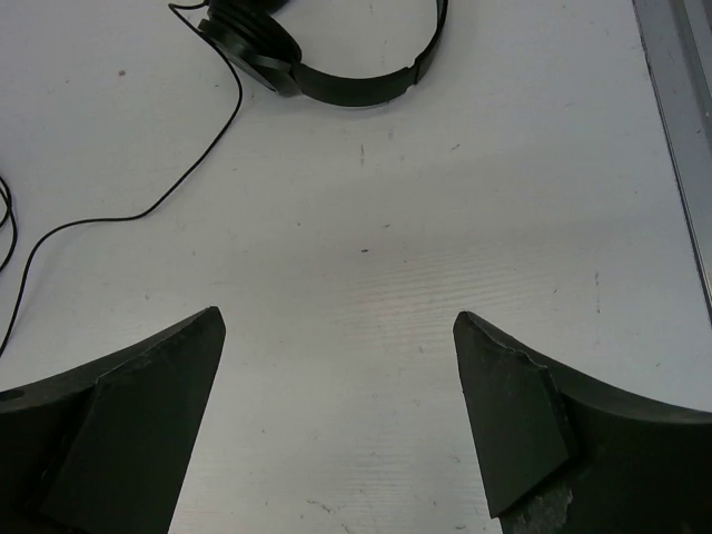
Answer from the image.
to reach the metal rail seen at (679, 134) do the jaws go right? Write 1 for yes and 0 for no. 1
How far must I push the gripper forward so the fingertips line up with the metal rail seen at (679, 134)? 156 millimeters
Which way is the headband seen at (356, 83) from the fingertips, left or right, and how far? 5 millimeters right
